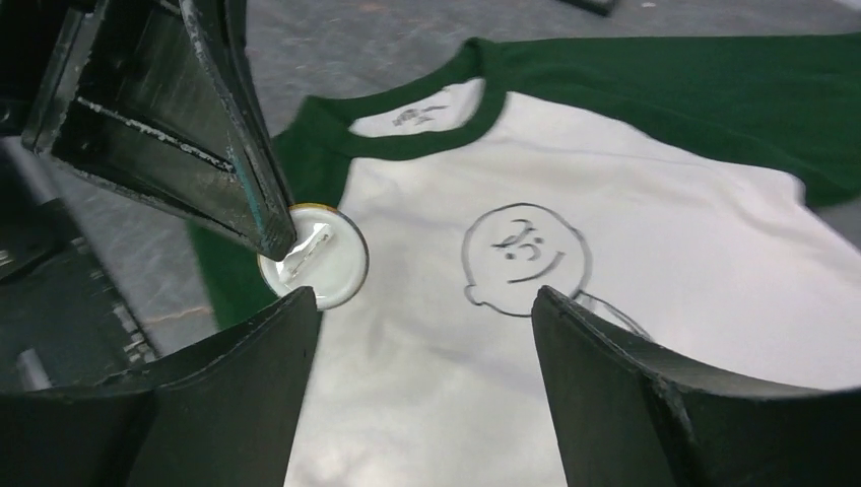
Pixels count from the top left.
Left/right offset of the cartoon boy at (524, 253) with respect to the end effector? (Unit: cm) right: 7.4 cm
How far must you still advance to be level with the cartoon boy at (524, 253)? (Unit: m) 0.123 m
